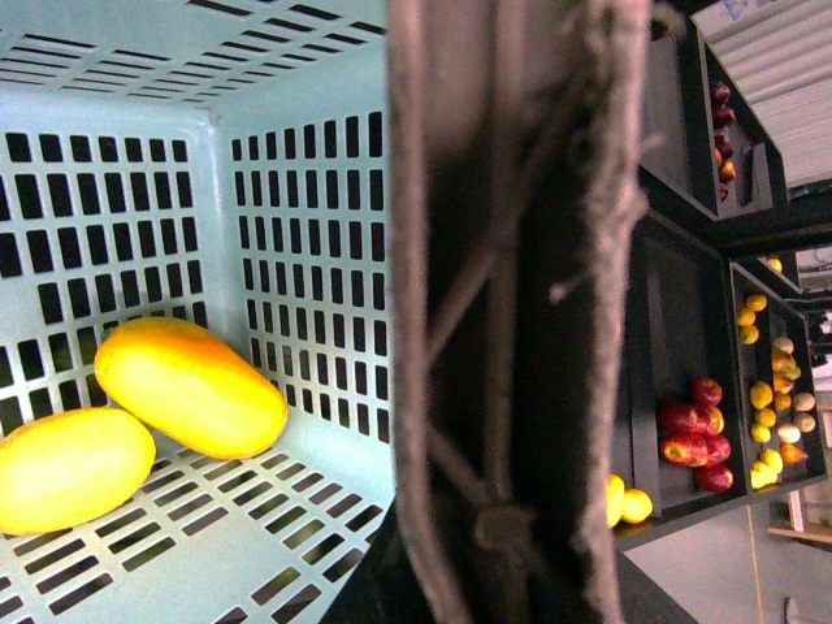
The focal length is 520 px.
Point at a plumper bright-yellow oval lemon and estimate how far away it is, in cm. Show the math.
Location: (69, 469)
Endpoints: (59, 413), (86, 522)
Size in pixels = sqrt((86 - 59)^2 + (522 - 413)^2) = 112 px
Actual size ≈ 5.5 cm
Distance from the camera = focal length * actual size / size in pixels = 520 * 5.5 / 112 = 25.5 cm
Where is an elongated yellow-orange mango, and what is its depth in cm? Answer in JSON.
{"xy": [190, 385], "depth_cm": 27.6}
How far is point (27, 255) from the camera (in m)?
0.26
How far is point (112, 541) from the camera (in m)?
0.25
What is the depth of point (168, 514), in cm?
27.1
